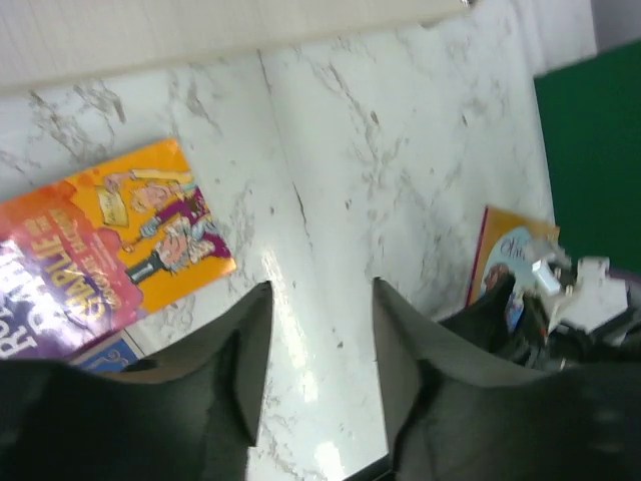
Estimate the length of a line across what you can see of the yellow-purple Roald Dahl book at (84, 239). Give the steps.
Physical span ≈ 12.6 cm
Edge pixels: (57, 182), (125, 326)
Span in pixels = √((125 − 57)² + (326 − 182)²) = 159 px
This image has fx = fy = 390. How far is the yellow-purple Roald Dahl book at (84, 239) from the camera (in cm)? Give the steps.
Depth = focal length × physical span ÷ span in pixels = 390 × 12.6 ÷ 159 = 30.9 cm
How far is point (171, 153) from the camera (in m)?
0.327
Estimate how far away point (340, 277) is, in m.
0.425
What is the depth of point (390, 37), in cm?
43.3
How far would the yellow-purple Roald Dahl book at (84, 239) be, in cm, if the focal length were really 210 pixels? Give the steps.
Depth = focal length × physical span ÷ span in pixels = 210 × 12.6 ÷ 159 = 16.6 cm
